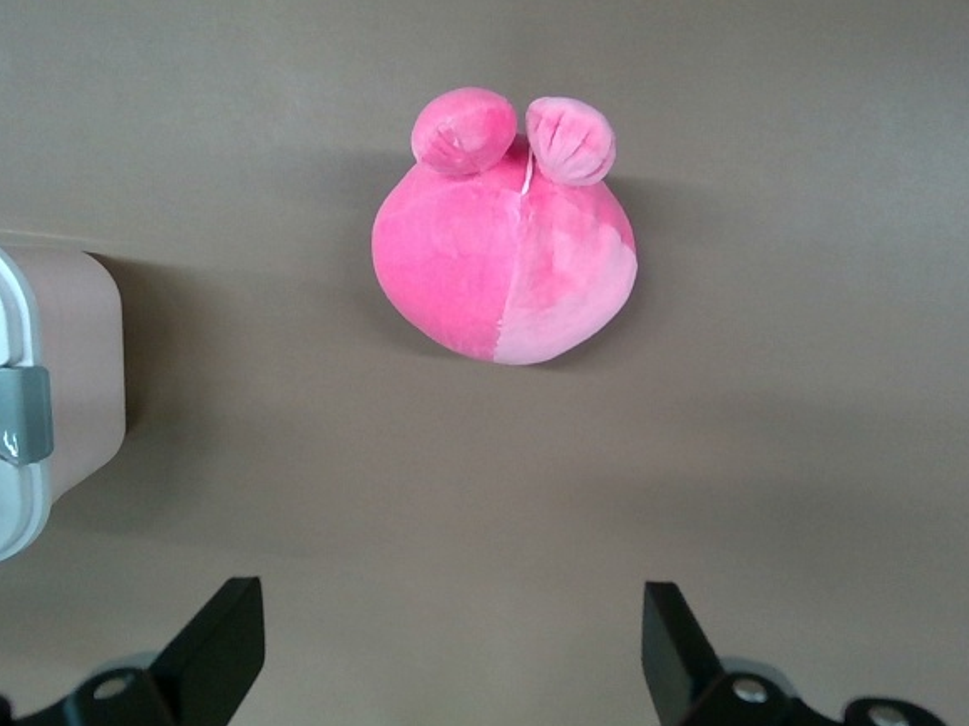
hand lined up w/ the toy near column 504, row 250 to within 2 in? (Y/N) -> N
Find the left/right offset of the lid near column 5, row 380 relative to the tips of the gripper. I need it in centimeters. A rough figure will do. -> 31 cm left, more or less.
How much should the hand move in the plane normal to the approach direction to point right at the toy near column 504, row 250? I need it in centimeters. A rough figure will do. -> Go 1 cm right and 10 cm up.
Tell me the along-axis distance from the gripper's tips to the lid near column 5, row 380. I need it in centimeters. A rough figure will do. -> 26 cm from the fingertips.
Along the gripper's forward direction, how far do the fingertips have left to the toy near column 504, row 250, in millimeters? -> About 239 mm, forward only.
